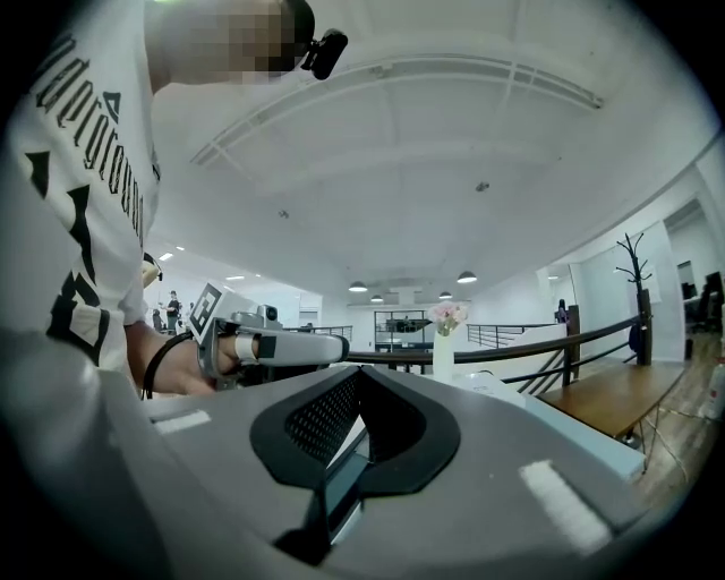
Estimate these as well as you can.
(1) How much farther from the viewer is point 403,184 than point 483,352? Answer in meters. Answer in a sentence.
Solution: It's 1.79 m deeper.
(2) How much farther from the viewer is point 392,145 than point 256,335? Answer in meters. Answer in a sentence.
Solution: It's 1.91 m deeper.
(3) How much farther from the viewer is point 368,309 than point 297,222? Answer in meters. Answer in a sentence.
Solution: It's 4.35 m deeper.
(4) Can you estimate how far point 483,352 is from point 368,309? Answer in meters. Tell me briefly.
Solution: Estimated: 7.22 m.
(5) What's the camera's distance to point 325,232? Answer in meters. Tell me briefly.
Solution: Roughly 4.21 m.
